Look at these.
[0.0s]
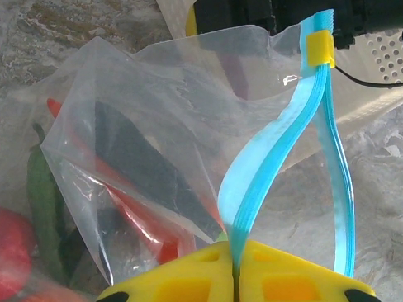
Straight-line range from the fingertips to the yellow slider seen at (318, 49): 79 mm.
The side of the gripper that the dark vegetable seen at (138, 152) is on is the left.
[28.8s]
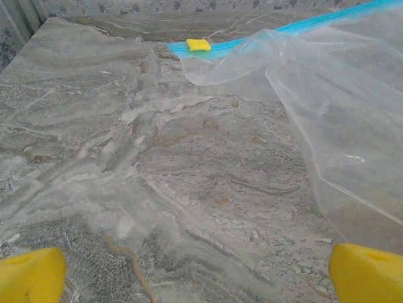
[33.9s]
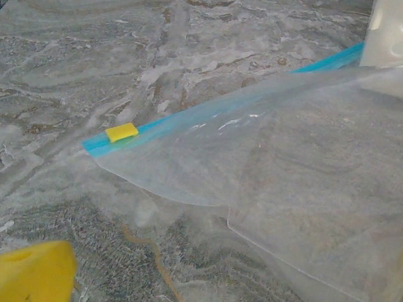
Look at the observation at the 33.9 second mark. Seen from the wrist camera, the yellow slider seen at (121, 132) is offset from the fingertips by 70 mm left.
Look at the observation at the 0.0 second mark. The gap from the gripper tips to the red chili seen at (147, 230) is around 220 mm.
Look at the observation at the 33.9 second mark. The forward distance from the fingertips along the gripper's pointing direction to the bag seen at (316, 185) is 78 mm.
